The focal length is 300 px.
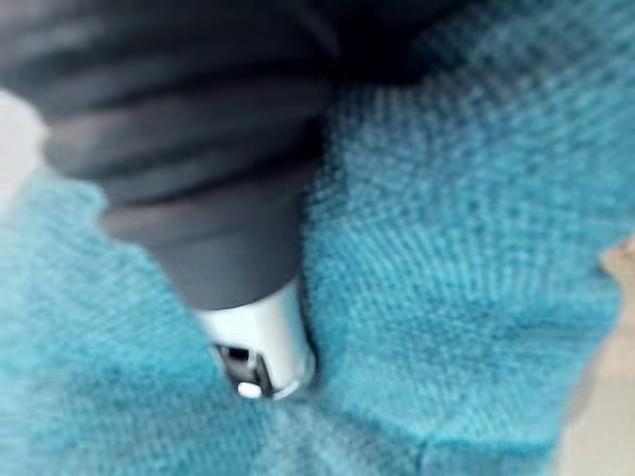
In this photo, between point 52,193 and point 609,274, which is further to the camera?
point 52,193

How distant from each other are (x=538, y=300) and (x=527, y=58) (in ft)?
0.209

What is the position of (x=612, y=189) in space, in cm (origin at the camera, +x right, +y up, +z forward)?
(6.9, 1.3, 6.6)

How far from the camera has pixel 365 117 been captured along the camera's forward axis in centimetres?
7.2

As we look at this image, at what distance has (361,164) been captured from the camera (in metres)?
0.078

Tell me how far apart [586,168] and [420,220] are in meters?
0.037

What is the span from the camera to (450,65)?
0.070 meters

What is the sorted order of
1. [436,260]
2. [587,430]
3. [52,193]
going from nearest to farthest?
[436,260] → [52,193] → [587,430]

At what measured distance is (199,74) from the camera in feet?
0.174

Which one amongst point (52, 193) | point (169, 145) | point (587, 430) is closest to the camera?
point (169, 145)

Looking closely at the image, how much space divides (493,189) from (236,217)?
63 millimetres

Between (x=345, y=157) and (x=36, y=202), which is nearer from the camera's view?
(x=345, y=157)

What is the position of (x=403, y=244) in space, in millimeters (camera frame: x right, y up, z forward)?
(26, 1, 82)

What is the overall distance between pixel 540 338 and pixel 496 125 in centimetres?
6.7

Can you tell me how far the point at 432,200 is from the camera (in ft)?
0.249

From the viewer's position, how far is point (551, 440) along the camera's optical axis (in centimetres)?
10.5

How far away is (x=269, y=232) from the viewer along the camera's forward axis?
3.14 inches

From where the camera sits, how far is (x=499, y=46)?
0.211ft

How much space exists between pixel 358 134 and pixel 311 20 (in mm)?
26

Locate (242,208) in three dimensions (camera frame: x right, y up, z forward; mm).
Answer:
(-16, 10, 73)

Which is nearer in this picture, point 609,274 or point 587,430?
point 609,274

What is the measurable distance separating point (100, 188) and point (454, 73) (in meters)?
0.089

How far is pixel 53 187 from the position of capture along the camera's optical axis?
0.355ft
